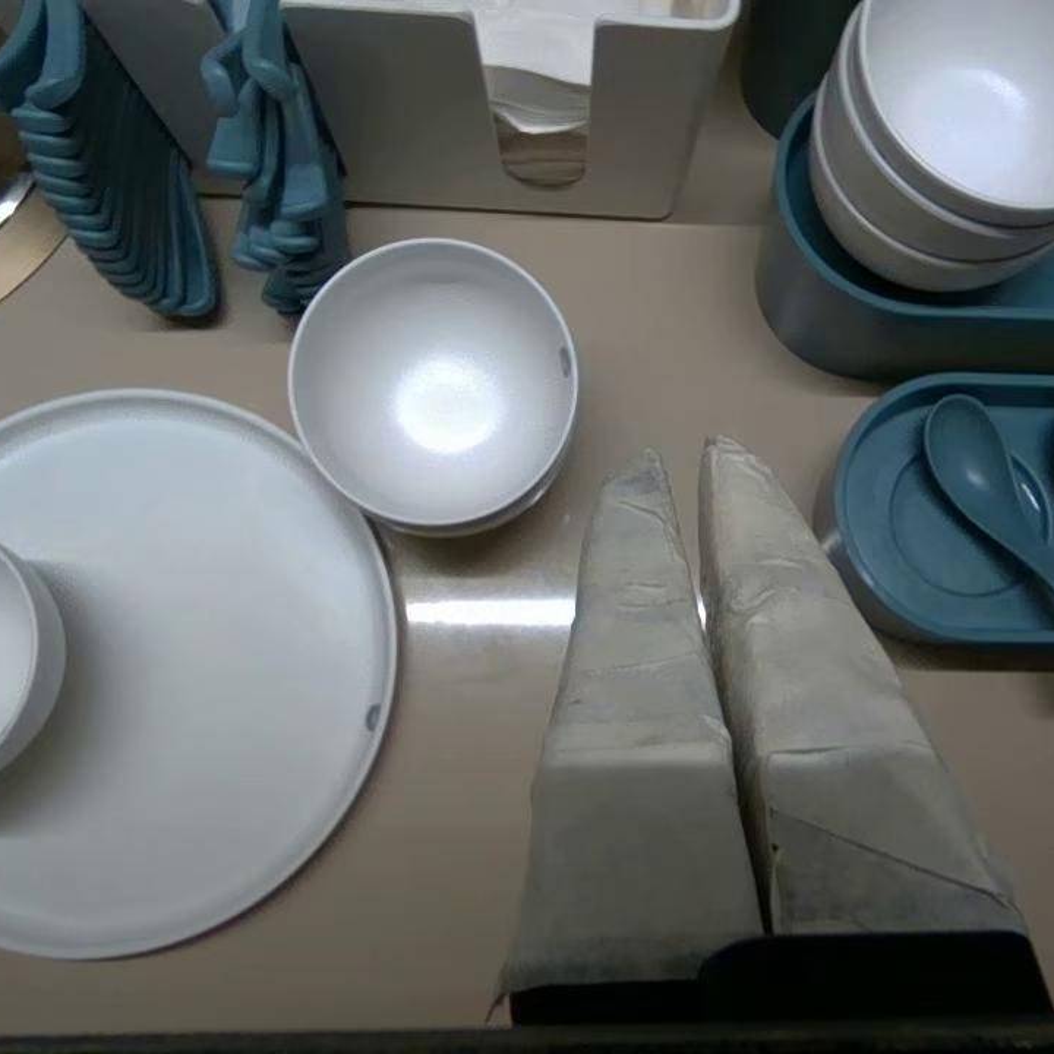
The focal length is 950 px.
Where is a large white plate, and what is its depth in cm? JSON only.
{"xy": [182, 785], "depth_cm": 41.8}
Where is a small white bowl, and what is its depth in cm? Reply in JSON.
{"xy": [1015, 92], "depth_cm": 33.6}
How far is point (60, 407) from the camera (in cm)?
43.7
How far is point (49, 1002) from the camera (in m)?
0.40
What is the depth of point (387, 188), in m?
0.46
